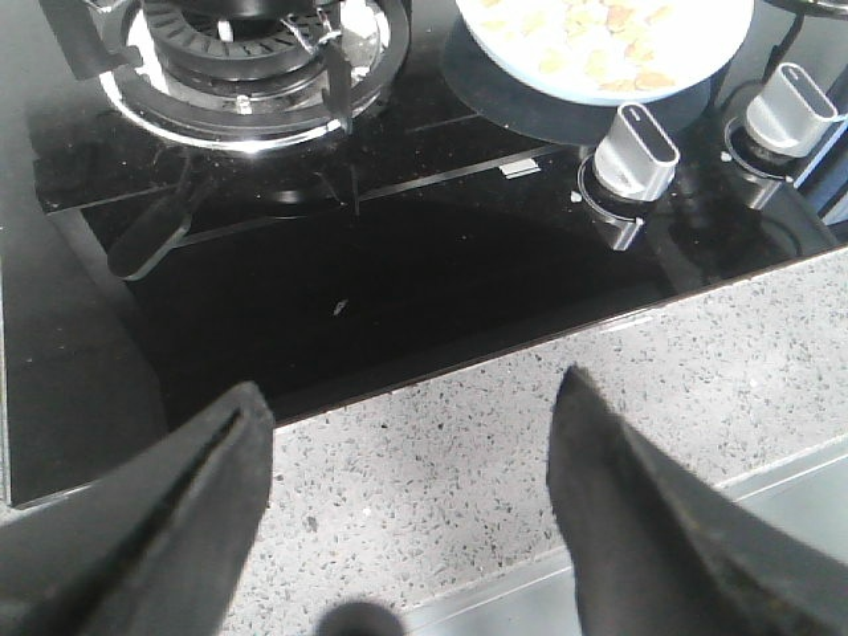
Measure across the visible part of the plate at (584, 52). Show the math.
Actual size ~ 14.6 cm
Edge pixels: (486, 53), (734, 53)
Size in the image = 734 - 486 = 248 px
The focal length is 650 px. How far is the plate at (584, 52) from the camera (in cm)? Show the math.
Depth = focal length * actual size / size in the image = 650 * 14.6 / 248 = 38.3 cm
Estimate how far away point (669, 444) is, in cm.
28.7
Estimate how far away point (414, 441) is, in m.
0.28
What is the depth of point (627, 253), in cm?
33.4
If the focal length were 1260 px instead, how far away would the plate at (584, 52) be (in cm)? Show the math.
Depth = focal length * actual size / size in the image = 1260 * 14.6 / 248 = 74.2 cm
